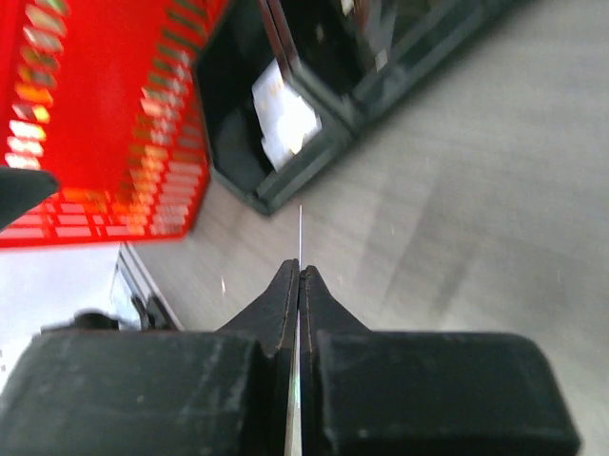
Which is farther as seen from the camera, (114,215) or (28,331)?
(28,331)

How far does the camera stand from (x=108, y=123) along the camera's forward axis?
0.37 m

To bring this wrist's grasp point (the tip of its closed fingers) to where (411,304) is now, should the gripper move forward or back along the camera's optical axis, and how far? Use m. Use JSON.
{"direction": "forward", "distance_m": 0.100}

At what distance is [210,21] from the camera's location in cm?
37.3

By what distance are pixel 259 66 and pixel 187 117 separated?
9.8 centimetres

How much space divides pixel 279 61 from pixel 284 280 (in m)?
0.19

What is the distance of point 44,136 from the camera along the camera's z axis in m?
0.34

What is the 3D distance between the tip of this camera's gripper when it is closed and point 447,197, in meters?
0.13

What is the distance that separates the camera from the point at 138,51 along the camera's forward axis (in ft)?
1.14

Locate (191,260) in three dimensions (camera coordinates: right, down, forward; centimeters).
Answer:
(-15.3, 4.5, 50.0)

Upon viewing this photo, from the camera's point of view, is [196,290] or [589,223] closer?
[589,223]

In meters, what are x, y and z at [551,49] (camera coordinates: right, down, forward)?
(0.133, -0.097, 0.200)

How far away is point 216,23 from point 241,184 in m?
0.16

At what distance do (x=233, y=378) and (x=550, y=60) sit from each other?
0.24m

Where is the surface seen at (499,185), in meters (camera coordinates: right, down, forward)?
(0.112, -0.024, 0.214)

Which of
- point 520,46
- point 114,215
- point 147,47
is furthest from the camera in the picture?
point 114,215

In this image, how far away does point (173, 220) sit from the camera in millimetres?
478

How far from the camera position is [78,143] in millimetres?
359

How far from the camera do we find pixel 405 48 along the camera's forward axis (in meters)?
0.22

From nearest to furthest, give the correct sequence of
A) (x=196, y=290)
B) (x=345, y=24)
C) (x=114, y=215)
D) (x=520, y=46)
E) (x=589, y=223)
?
(x=589, y=223)
(x=520, y=46)
(x=345, y=24)
(x=114, y=215)
(x=196, y=290)

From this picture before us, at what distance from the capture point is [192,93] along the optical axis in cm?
40.4

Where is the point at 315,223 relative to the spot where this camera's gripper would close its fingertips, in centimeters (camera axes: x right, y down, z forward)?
(1.1, -2.1, 17.7)

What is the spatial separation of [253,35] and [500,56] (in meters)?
0.23

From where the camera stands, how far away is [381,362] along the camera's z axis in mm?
33

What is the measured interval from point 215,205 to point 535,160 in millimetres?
355

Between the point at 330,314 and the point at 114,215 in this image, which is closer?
the point at 330,314

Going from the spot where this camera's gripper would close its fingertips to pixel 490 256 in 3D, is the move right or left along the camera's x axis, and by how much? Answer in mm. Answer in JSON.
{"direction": "right", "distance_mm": 109}
